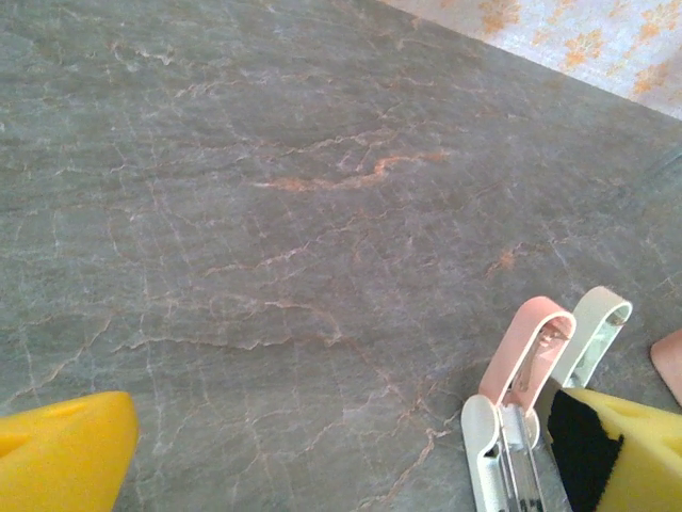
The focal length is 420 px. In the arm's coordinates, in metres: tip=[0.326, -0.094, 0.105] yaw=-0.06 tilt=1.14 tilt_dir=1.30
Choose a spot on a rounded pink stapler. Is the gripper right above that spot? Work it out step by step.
Rounded pink stapler: pixel (528, 347)
Spot straight below the gripper: (243, 479)
Offset right in the image ~ 0.109 m
Offset up in the image ~ 0.052 m
Image right, in the arm's axes = (cos(yaw), sin(yaw)) = (cos(-0.06), sin(-0.06)) = (0.998, -0.060)
Image up, in the arm's axes = (-sin(yaw), cos(yaw)) = (0.060, 0.998)
Move = offset right * image right + offset up * image up = 0.109 * (0.998, -0.060) + 0.052 * (0.060, 0.998) = (0.112, 0.045) m
Target = tip + move = (0.326, -0.094) + (0.112, 0.045) = (0.438, -0.049) m
Length of the move = sqrt(0.112**2 + 0.045**2) = 0.121 m
Lined up (within 0.02 m)? 0.121 >= 0.02, so no
